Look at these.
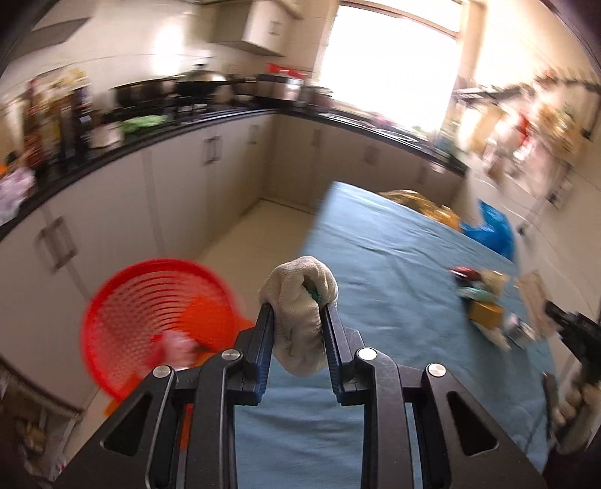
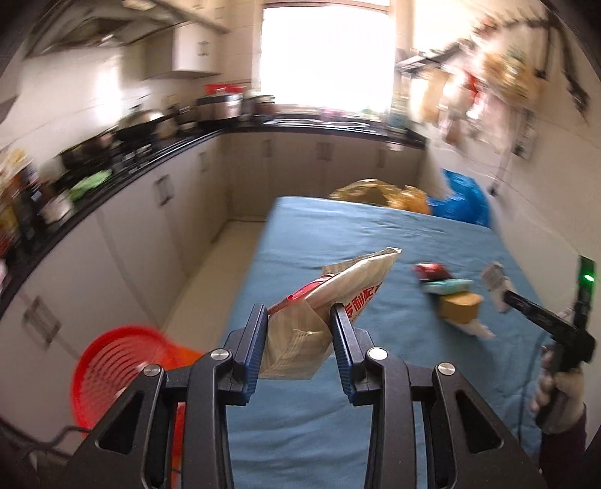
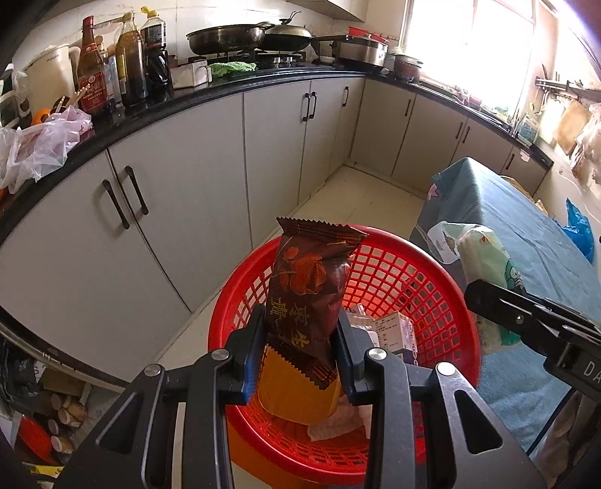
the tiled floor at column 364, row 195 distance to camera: 1505 mm
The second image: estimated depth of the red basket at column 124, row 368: 258 mm
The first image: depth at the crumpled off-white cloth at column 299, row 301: 111 mm
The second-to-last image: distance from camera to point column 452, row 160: 1020 mm
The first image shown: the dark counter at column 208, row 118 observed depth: 853 mm
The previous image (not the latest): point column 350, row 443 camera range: 177 mm
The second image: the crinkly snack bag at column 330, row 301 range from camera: 118 mm
